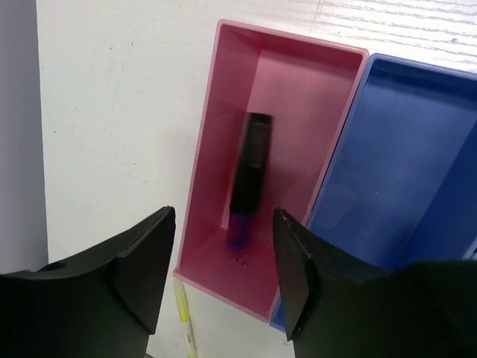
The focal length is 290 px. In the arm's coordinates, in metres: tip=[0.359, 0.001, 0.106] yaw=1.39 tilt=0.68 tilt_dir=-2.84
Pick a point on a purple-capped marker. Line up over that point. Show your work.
Purple-capped marker: pixel (250, 179)
Where the gripper would land: (265, 174)
Error right in the picture ≈ -0.010 m
Error up in the picture ≈ -0.004 m
Picture right, in the arm's axes = (cos(yaw), sin(yaw)) = (cos(1.39), sin(1.39)) = (0.180, 0.984)
Picture up, in the arm's axes = (-sin(yaw), cos(yaw)) = (-0.984, 0.180)
Move = error right × picture right + error up × picture up = -0.010 × (0.180, 0.984) + (-0.004) × (-0.984, 0.180) = (0.002, -0.011) m
Target = tip + move = (0.359, 0.001) + (0.002, -0.011) = (0.361, -0.010) m
Length of the move = √(0.002² + (-0.011)²) = 0.011 m
Lined up to begin with (within 0.02 m)? 0.011 < 0.02, so yes
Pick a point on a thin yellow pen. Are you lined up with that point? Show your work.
Thin yellow pen: pixel (184, 321)
Where the gripper would land: (265, 174)
Error right in the picture ≈ -0.092 m
Error up in the picture ≈ -0.185 m
Picture right, in the arm's axes = (cos(yaw), sin(yaw)) = (cos(1.39), sin(1.39)) = (0.180, 0.984)
Picture up, in the arm's axes = (-sin(yaw), cos(yaw)) = (-0.984, 0.180)
Move = error right × picture right + error up × picture up = -0.092 × (0.180, 0.984) + (-0.185) × (-0.984, 0.180) = (0.165, -0.124) m
Target = tip + move = (0.359, 0.001) + (0.165, -0.124) = (0.524, -0.123) m
Length of the move = √(0.165² + (-0.124)²) = 0.206 m
Lined up (within 0.02 m)? 0.206 ≥ 0.02, so no
